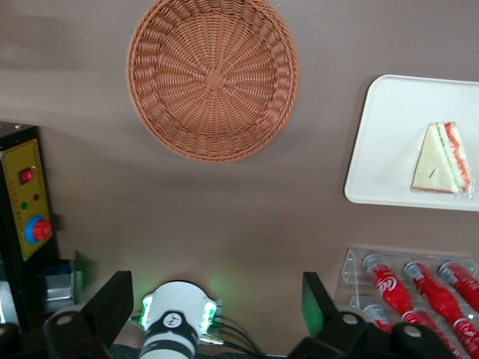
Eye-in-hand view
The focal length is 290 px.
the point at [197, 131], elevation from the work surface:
15 millimetres
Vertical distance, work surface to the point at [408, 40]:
0 millimetres
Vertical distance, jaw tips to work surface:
448 millimetres
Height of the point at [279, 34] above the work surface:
54 millimetres
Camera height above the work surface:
577 millimetres
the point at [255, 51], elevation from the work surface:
16 millimetres
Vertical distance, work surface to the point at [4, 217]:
133 millimetres
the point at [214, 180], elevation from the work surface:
0 millimetres
